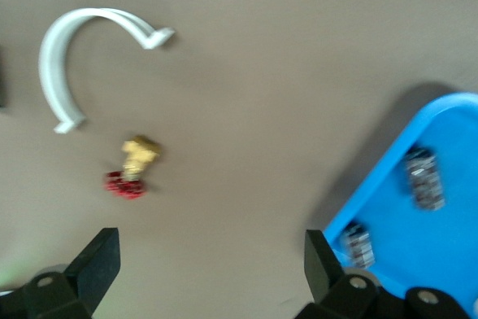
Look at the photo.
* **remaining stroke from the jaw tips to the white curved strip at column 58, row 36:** 8.3 in.
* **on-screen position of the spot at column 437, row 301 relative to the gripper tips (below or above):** Below.
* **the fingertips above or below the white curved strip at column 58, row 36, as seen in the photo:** Below.
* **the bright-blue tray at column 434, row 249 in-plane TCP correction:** Right: 9.6 in, down: 3.8 in.
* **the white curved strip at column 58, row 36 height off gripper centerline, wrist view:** Up: 5.9 in.
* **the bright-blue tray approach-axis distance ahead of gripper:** 7.5 in.
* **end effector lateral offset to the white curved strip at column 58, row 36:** Left: 7.5 in.
